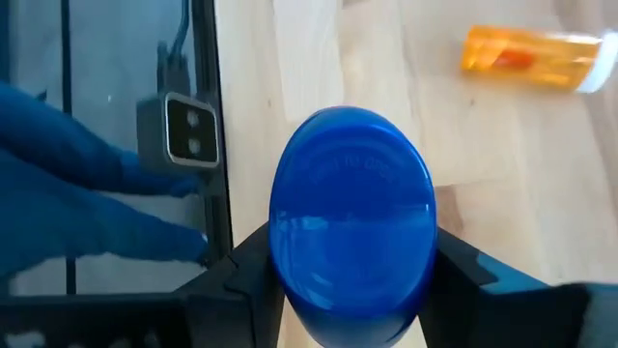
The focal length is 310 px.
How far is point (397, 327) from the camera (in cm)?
7.6
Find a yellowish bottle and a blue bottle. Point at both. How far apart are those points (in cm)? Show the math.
Yellowish bottle: pixel (556, 59), depth ≈ 15.6 cm
Blue bottle: pixel (352, 232), depth ≈ 7.3 cm
Difference across the image ≈ 13.4 cm
Depth difference = 15.6 - 7.3 = 8.3 cm
Distance = sqrt(difference across the image^2 + depth difference^2) = sqrt(13.4^2 + 8.3^2) = 15.8 cm
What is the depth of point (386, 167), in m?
0.074
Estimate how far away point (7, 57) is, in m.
1.793
